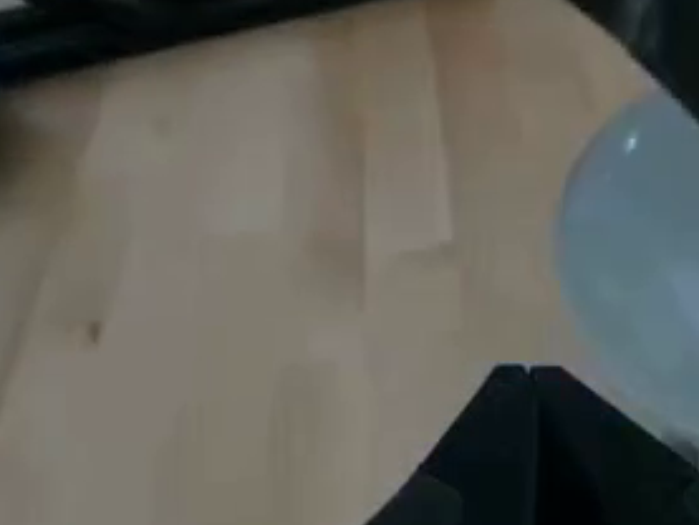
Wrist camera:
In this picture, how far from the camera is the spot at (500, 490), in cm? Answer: 7.0 cm
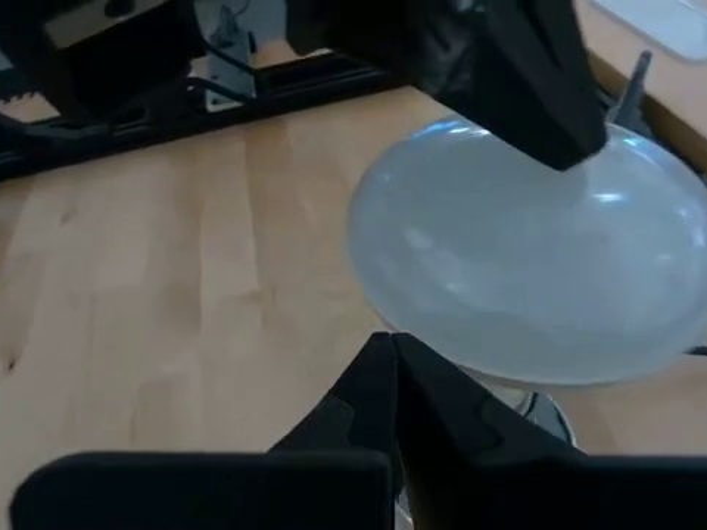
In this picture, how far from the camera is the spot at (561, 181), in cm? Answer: 12.4 cm
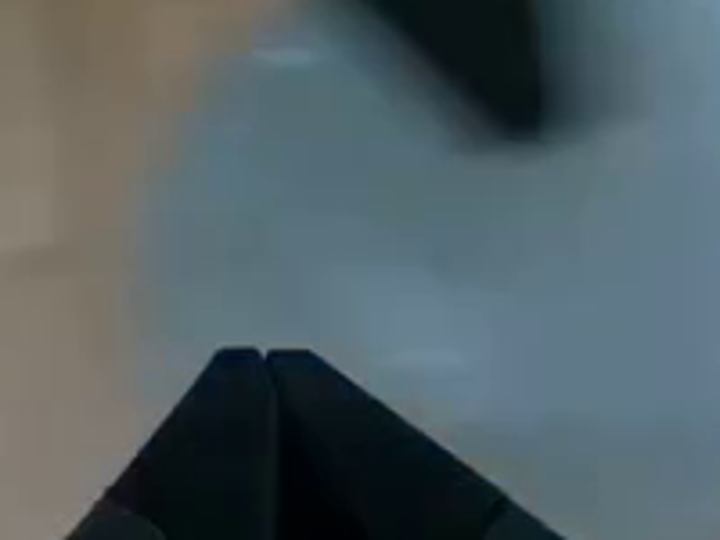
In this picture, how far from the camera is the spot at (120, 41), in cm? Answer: 42.4 cm
